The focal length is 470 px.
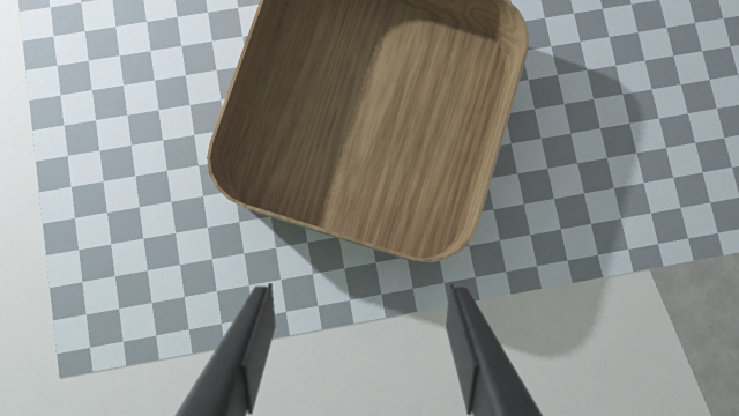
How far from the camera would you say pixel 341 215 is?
0.364 m

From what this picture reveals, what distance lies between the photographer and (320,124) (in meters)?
0.371

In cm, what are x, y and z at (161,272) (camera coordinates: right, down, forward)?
(-16.0, 4.9, 35.9)

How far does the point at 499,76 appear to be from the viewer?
0.379 meters

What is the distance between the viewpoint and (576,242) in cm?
37.0

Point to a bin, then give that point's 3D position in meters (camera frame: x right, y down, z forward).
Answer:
[371, 118], at (0.001, -0.071, 0.373)

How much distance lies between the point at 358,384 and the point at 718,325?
119.2cm

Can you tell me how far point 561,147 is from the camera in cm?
37.7

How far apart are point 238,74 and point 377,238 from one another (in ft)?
0.512

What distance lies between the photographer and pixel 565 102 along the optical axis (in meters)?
0.381

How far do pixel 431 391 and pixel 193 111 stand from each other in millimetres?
286

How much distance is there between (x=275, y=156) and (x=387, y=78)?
10.9 cm

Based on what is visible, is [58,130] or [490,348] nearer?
[490,348]

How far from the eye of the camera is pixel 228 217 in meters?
0.365

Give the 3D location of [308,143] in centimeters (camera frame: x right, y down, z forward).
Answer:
(-4.8, -5.0, 36.9)

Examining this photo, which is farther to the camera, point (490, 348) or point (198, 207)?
point (198, 207)

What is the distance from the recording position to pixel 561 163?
37.6 centimetres
